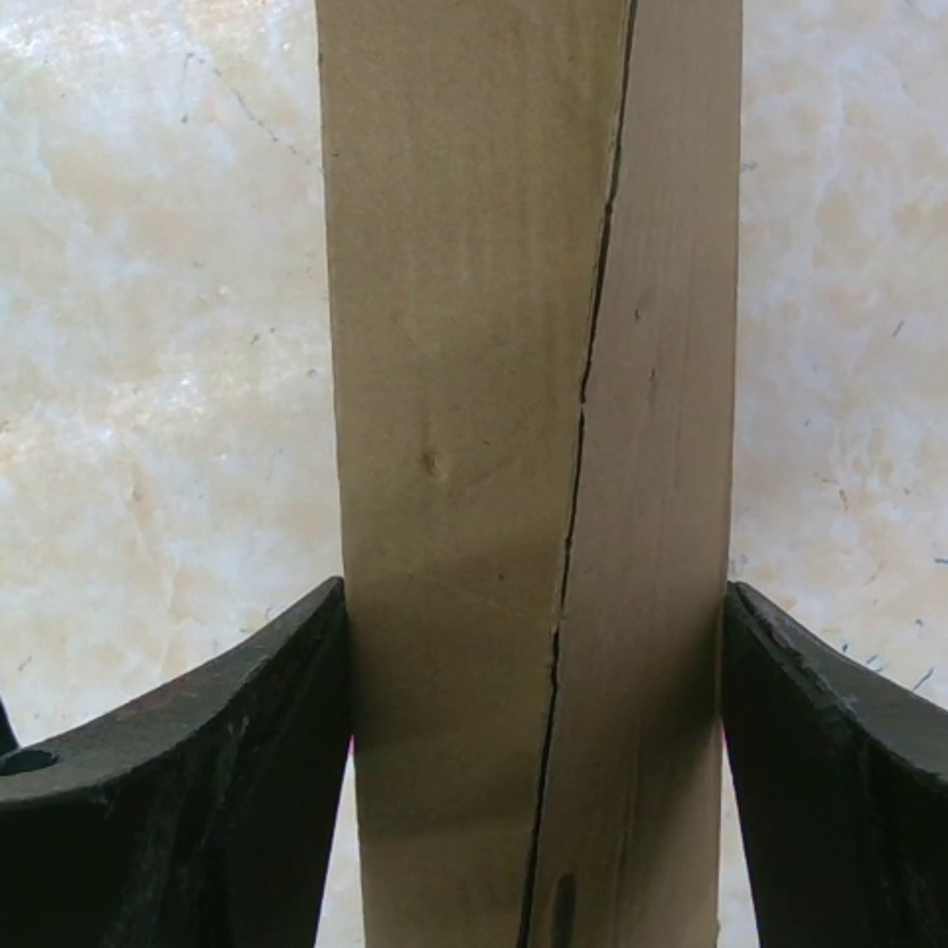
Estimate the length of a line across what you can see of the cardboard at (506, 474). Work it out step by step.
Real span ≈ 6.1 cm
Opposite edges: (340, 474), (729, 474)
Span in the image = 729 - 340 = 389 px
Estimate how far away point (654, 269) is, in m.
0.127
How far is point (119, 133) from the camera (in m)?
0.283
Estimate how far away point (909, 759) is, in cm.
7.6
